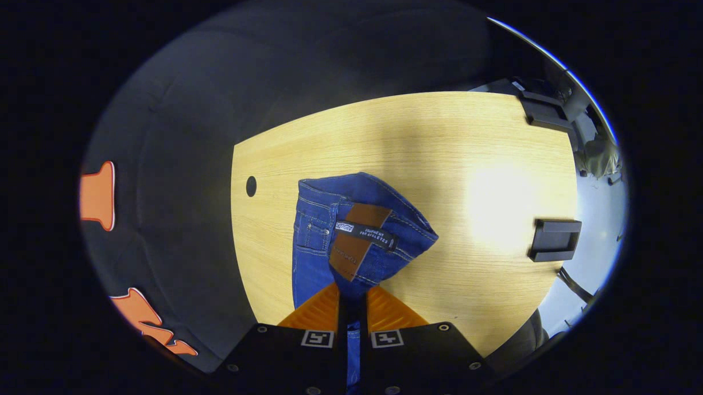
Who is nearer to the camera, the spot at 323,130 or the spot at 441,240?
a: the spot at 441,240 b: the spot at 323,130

a: the spot at 441,240

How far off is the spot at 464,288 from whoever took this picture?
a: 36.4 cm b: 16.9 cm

b: 16.9 cm

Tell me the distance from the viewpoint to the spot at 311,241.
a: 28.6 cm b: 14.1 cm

a: 28.6 cm

